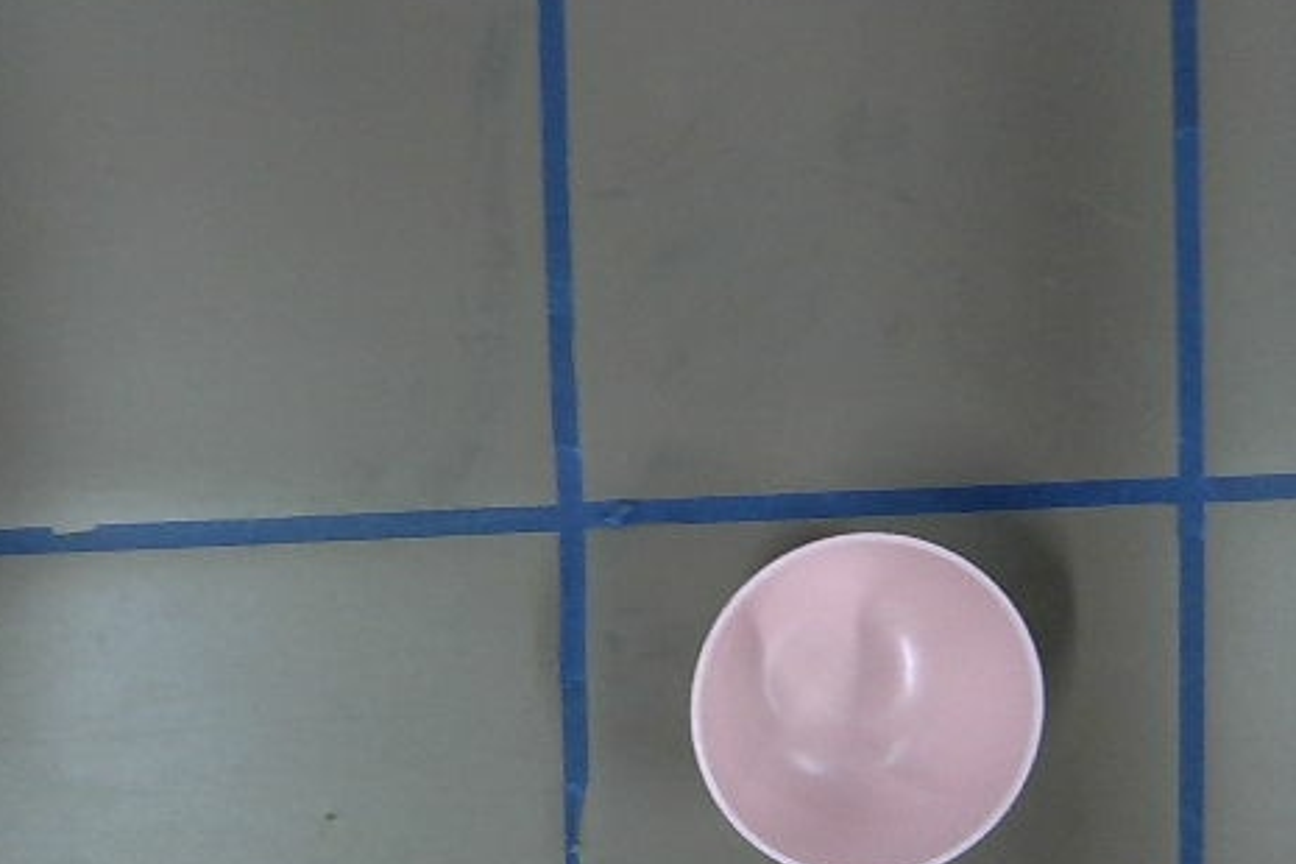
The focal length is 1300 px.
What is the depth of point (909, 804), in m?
0.481
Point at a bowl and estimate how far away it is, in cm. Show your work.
Location: (868, 687)
Opposite edges: (692, 707), (1040, 707)
Size in pixels = 1040 - 692 = 348 px
Physical size ≈ 12.4 cm
Depth = focal length * physical size / size in pixels = 1300 * 12.4 / 348 = 46.3 cm
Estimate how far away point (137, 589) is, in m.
0.479
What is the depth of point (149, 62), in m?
0.469
